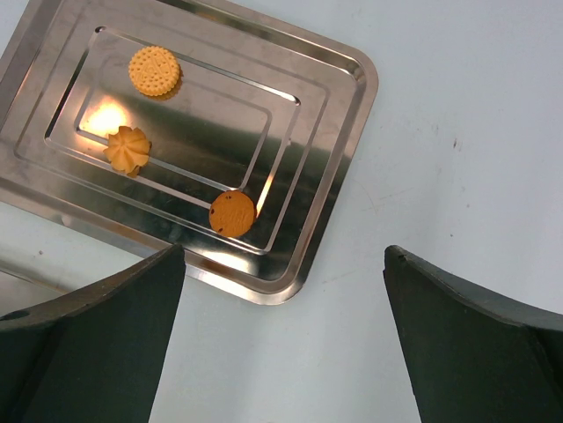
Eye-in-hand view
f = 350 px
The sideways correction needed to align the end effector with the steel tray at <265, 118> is 1.8 centimeters left.
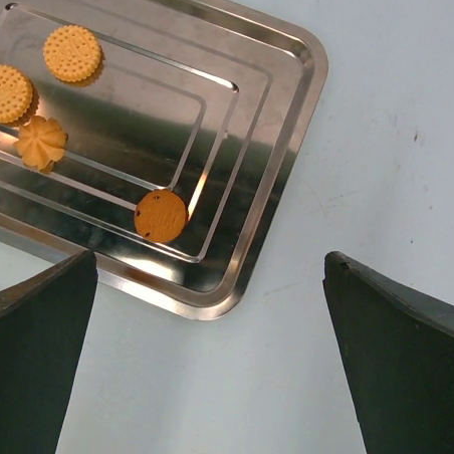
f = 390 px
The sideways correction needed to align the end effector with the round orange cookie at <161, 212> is 3.9 centimeters left.
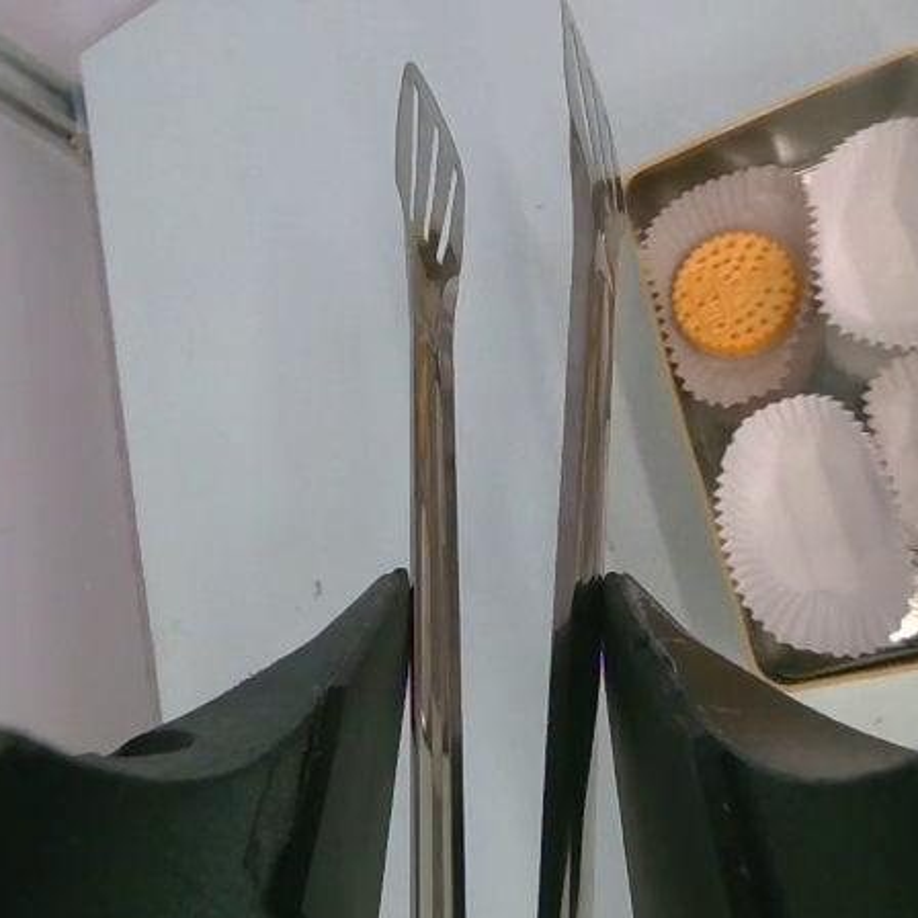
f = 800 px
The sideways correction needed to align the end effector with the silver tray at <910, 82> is 13.6 centimeters right.
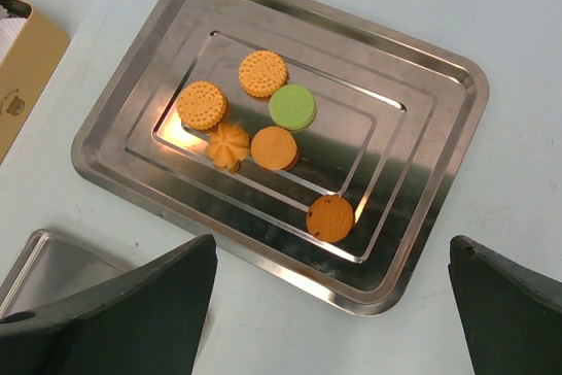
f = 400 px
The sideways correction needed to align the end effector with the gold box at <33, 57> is 29.8 centimeters left.
